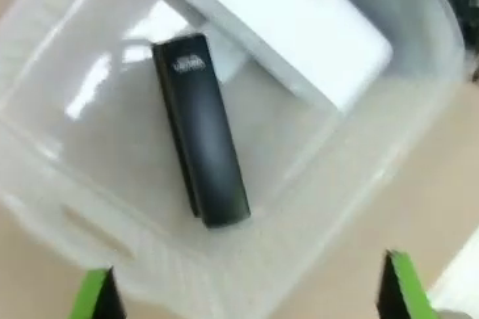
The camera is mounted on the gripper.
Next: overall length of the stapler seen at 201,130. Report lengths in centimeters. 10.8 cm.
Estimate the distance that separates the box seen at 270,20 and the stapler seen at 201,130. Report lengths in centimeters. 7.3 cm.
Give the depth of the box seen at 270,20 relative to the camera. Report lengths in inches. 9.1 in.
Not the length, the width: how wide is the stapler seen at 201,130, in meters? 0.032 m.
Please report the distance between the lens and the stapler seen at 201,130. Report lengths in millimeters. 264 mm.
